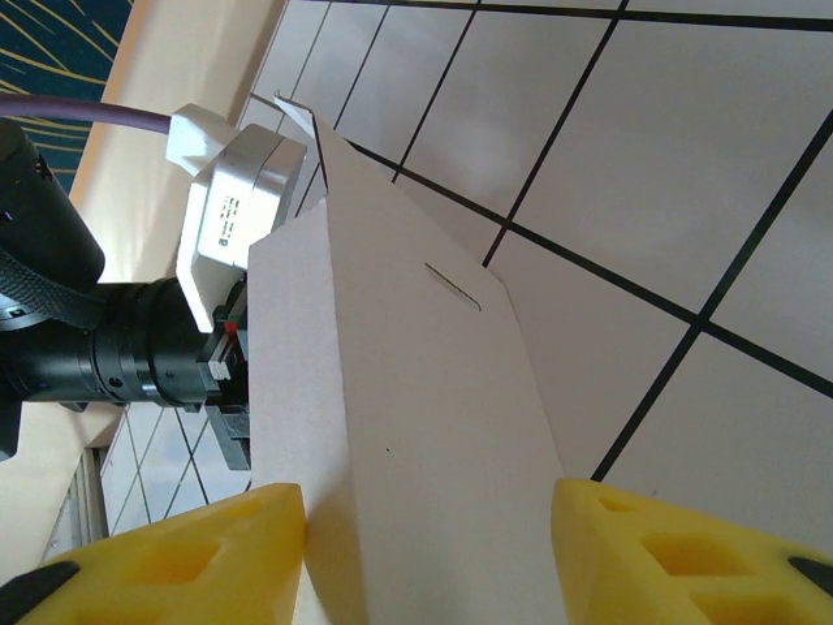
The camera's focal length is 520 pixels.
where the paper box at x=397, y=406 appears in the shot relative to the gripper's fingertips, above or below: above
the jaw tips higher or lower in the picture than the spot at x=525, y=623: higher
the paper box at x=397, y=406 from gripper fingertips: 24mm
